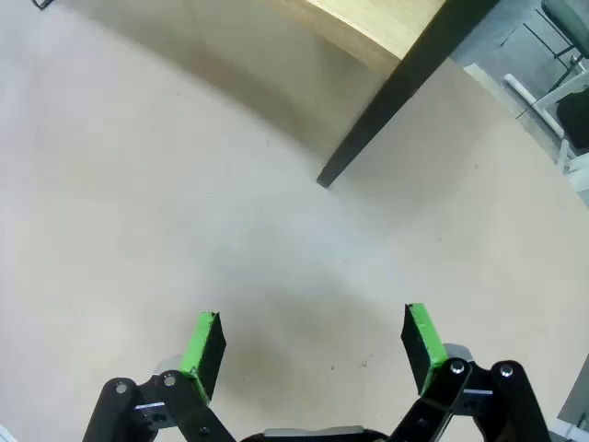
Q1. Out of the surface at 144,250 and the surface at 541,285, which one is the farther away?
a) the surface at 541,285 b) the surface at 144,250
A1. a) the surface at 541,285

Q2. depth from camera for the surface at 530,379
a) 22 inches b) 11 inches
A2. b) 11 inches

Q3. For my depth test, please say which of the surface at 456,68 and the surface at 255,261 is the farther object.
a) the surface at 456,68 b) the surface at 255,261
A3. a) the surface at 456,68

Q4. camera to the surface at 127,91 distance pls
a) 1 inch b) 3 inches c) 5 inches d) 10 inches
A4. d) 10 inches

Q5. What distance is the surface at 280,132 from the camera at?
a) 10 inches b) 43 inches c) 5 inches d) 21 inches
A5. a) 10 inches

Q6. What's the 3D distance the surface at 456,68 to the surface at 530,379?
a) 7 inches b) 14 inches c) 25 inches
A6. b) 14 inches

